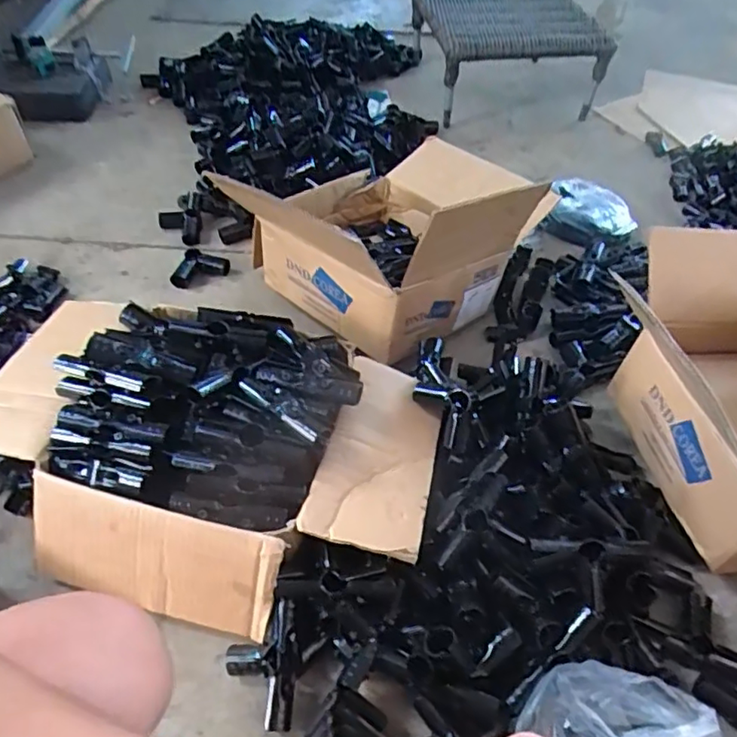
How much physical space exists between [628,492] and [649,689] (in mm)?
228

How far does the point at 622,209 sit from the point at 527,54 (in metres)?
0.519

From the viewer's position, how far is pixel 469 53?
1.436 m

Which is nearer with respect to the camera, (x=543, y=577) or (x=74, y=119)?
(x=543, y=577)

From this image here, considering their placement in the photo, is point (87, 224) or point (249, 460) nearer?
point (249, 460)

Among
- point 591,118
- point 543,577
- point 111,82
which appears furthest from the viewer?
point 111,82

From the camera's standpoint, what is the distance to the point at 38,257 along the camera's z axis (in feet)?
3.956

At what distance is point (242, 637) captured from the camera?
0.691 meters

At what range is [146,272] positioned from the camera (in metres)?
1.115

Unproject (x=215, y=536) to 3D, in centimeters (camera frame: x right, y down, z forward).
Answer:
(-16.5, 18.2, 65.1)

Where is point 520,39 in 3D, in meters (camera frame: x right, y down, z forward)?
(0.368, -0.797, 1.461)

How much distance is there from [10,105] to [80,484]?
3.423 ft

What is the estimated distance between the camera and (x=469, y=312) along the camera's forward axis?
3.324ft

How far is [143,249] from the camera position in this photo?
1.177 m

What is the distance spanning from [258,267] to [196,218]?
21.5 centimetres

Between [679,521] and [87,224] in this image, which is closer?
[679,521]

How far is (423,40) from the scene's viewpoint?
1.722m

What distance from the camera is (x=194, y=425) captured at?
71.4 centimetres

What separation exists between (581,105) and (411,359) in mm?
1036

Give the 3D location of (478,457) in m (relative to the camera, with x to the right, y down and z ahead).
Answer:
(0.141, 0.115, 0.777)

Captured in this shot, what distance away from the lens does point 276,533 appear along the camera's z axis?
0.661 meters

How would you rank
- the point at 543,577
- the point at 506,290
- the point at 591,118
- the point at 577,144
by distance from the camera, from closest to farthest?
1. the point at 543,577
2. the point at 506,290
3. the point at 577,144
4. the point at 591,118

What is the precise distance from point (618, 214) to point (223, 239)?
812 mm
